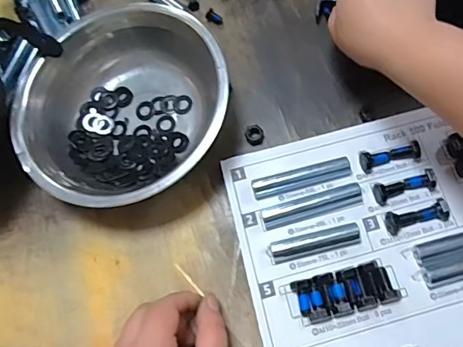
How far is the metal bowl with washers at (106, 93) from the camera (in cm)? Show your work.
Edges: (11, 106), (228, 104)
True size ~ 19.6 cm
Size in pixels = sqrt((228 - 11)**2 + (106 - 104)**2) = 217 px
Focal length ~ 460 px
Depth = focal length * true size / size in pixels = 460 * 19.6 / 217 = 41.5 cm
